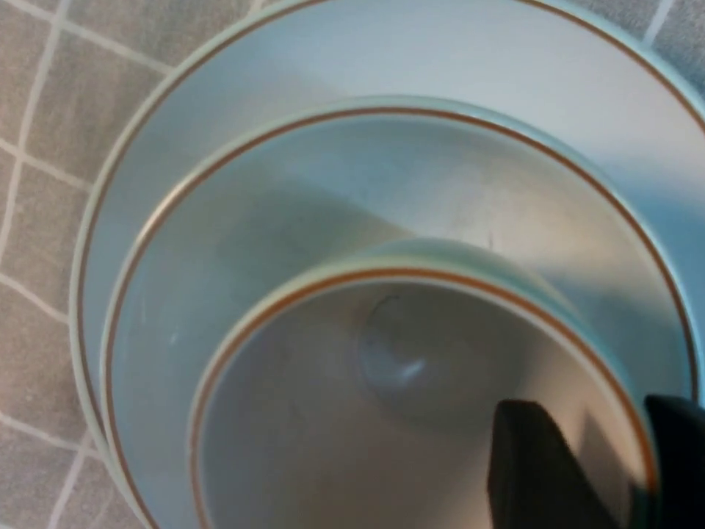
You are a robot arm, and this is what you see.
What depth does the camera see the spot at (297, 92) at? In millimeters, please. 165 mm.
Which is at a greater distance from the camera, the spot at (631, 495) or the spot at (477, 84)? The spot at (477, 84).
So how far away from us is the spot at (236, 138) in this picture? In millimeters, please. 165 mm.
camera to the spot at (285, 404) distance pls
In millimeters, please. 138 mm.
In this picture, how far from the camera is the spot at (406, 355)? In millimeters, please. 155 mm.
